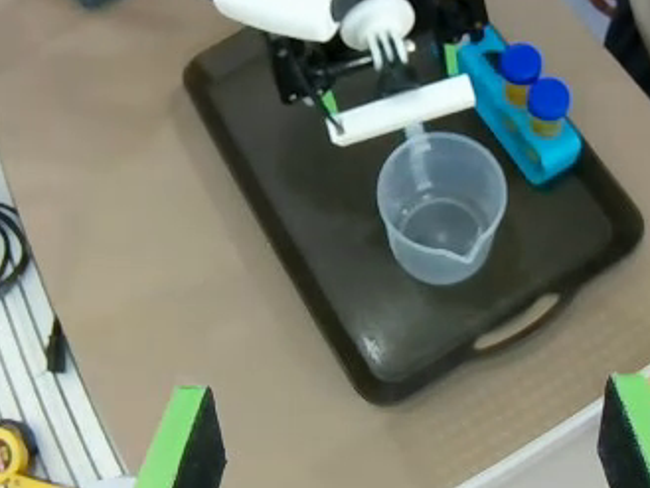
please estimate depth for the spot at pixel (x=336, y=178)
Roughly 655 mm.
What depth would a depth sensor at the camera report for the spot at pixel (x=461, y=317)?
Roughly 598 mm.
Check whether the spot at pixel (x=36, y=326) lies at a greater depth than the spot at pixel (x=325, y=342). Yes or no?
Yes.
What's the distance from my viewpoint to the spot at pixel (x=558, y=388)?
Roughly 570 mm.
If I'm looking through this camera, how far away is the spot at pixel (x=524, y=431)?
Roughly 565 mm.
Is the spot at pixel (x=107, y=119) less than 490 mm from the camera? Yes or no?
No.
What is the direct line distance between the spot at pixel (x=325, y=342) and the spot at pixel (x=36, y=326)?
Roughly 396 mm.
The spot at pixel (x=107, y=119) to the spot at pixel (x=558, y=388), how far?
Roughly 512 mm.
